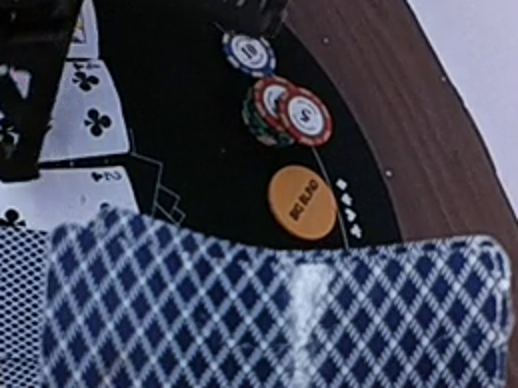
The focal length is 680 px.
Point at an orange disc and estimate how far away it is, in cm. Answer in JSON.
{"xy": [305, 207], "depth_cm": 40.8}
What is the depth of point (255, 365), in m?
0.069
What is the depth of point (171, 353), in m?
0.069
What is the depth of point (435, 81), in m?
0.547
